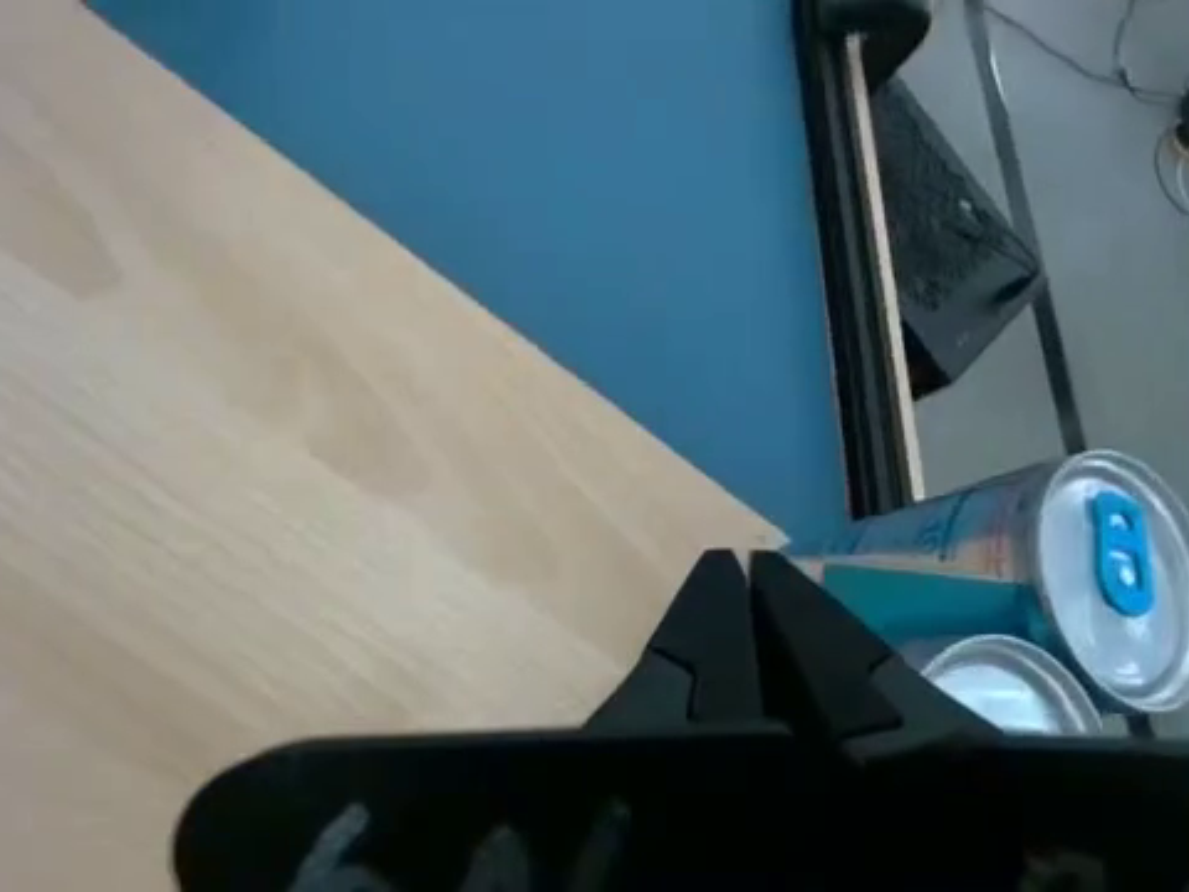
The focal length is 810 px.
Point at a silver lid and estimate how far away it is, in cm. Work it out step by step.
Position in the image: (1143, 655)
Edges: (1086, 455), (1166, 710)
Size in pixels = sqrt((1166 - 1086)^2 + (710 - 455)^2) = 267 px
Real size ≈ 5.0 cm
Distance = focal length * real size / size in pixels = 810 * 5.0 / 267 = 15.2 cm
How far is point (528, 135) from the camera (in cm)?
33.1
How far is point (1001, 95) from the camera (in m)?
1.999
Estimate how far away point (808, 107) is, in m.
0.415
